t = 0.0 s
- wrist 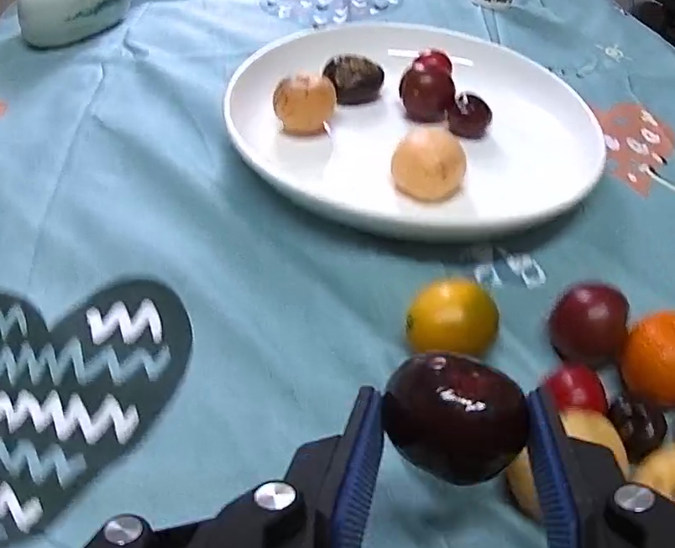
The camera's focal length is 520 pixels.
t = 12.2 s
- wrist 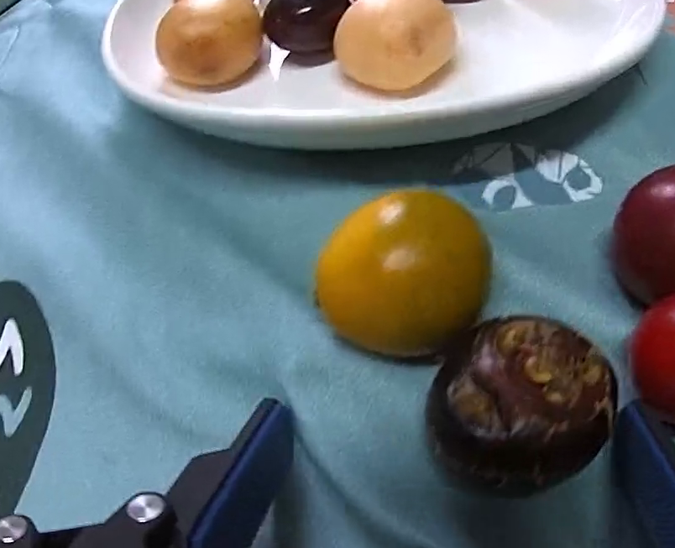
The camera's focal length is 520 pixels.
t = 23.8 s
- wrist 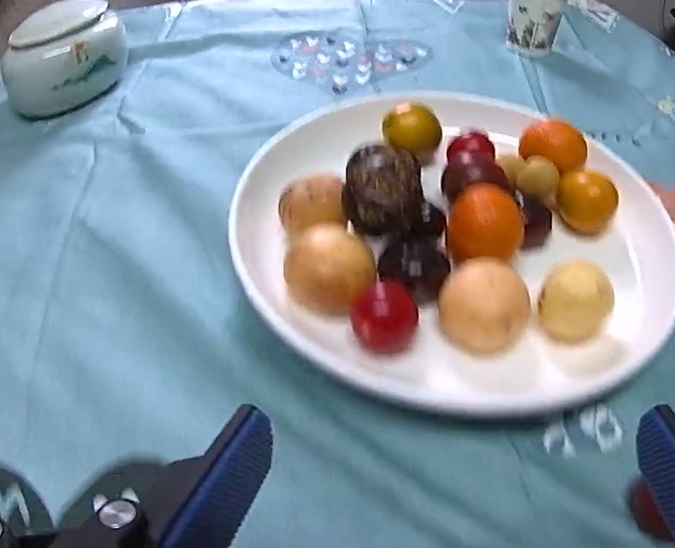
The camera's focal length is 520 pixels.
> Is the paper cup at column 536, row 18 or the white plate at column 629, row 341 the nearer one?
the white plate
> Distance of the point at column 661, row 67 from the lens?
48.5 centimeters
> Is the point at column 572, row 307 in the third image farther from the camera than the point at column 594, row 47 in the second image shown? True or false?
true
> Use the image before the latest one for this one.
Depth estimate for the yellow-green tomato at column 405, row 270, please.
10.8 centimeters
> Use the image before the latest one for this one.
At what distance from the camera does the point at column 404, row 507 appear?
10.6 centimeters
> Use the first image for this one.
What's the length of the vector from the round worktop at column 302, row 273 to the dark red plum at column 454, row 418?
16.6 centimeters
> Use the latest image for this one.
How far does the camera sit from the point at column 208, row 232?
30.7 centimeters
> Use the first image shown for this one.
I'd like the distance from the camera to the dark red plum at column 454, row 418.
10.1 centimeters
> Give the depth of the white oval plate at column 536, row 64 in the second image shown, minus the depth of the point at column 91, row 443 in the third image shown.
-3.0 centimeters
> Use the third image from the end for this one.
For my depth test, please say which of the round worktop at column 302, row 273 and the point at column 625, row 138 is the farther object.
the point at column 625, row 138
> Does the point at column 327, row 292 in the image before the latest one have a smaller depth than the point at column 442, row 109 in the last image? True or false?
true
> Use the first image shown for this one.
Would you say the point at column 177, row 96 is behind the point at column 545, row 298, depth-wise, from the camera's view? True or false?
true
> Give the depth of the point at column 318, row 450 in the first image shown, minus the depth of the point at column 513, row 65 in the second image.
-8.4 centimeters
